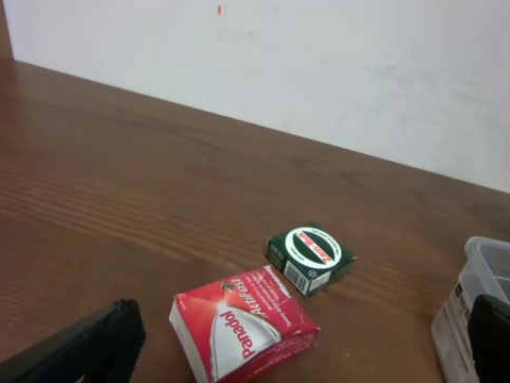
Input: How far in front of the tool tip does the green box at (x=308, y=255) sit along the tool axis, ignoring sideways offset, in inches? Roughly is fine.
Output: 8
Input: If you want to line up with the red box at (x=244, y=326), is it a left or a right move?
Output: left
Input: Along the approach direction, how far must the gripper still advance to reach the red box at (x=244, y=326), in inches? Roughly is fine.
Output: 4
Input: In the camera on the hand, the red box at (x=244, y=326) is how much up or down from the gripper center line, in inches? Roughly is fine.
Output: 4 down
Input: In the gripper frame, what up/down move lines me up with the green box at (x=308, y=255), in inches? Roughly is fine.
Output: 5 down
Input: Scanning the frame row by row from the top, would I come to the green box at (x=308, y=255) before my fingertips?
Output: yes
